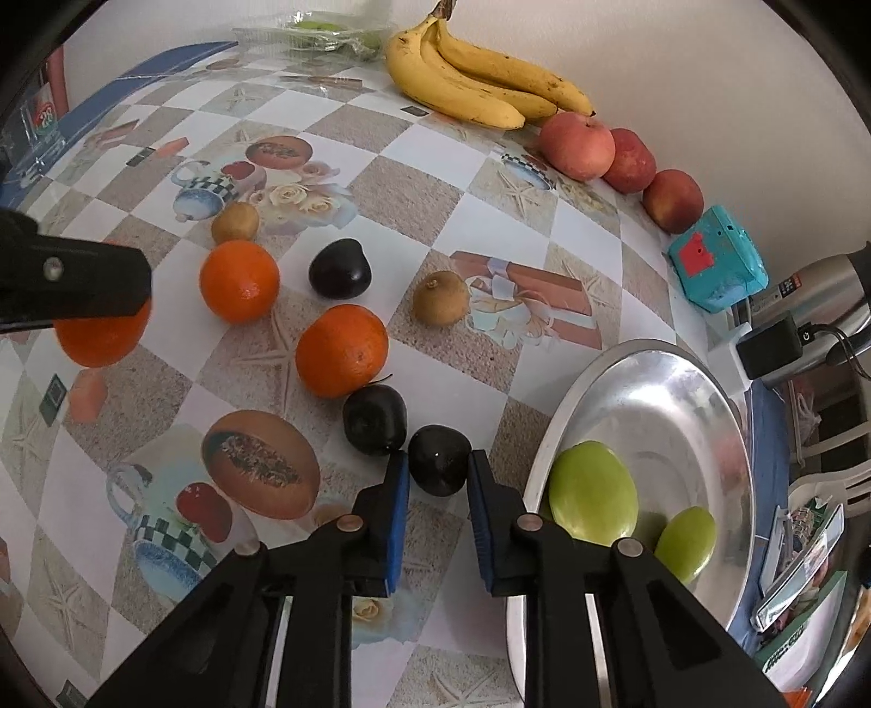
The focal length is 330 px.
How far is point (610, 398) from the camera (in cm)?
16.3
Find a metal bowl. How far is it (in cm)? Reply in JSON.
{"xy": [645, 399], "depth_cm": 17.7}
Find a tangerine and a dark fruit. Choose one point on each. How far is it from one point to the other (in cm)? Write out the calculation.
Tangerine: pixel (240, 276), depth ≈ 10.9 cm
Dark fruit: pixel (440, 451), depth ≈ 11.6 cm
Offset in the image plane ≈ 10.1 cm
Depth offset = 11.6 - 10.9 = 0.7 cm
Total distance = √(offset in the image plane² + depth offset²) = √(10.1² + 0.7²) = 10.1 cm
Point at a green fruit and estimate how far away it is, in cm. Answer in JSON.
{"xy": [591, 493], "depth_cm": 11.8}
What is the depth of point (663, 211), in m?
0.27
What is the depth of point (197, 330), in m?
0.12
